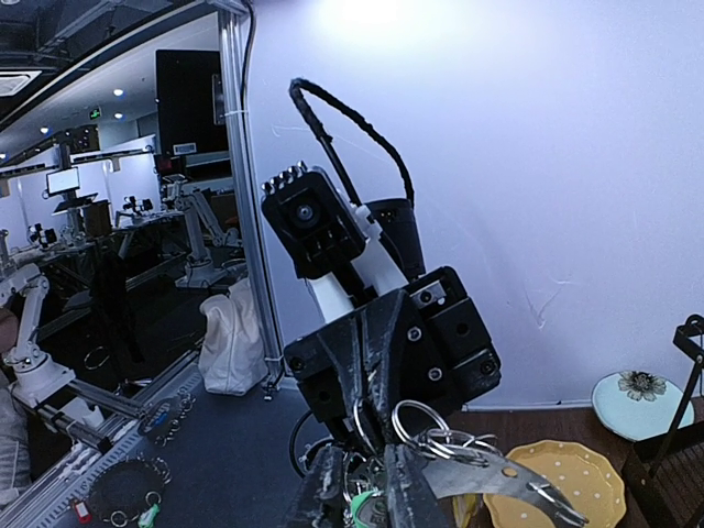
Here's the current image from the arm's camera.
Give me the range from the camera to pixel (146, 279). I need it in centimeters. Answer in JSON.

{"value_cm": 357}

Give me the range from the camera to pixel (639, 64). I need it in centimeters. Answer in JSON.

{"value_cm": 41}

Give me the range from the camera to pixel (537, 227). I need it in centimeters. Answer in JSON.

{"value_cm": 55}

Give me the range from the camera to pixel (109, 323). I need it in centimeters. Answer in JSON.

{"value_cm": 191}

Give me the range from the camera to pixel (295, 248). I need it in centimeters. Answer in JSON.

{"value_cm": 18}

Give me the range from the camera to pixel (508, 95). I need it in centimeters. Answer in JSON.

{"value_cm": 50}

